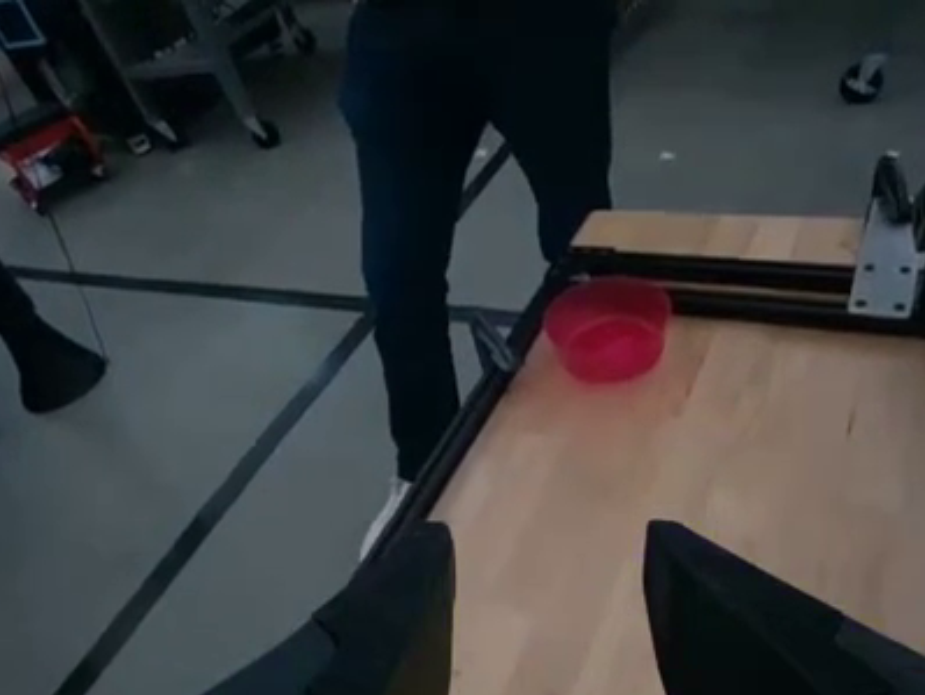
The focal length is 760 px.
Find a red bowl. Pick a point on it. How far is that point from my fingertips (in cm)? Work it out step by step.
Where the fingertips would meet: pixel (553, 556), depth ≈ 11.0 cm
Red bowl: pixel (610, 312), depth ≈ 75.9 cm
Forward = object depth − fingertip depth = 75.9 − 11.0 = 64.9 cm
Right of the fingertips ≈ 11.7 cm
Down from the fingertips ≈ -13.2 cm
Straight-line distance = √(forward² + right² + down²) = √(64.9² + 11.7² + (-13.2)²) = 67.3 cm
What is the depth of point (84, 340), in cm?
249.3
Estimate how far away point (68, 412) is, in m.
2.215
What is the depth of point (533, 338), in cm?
76.7
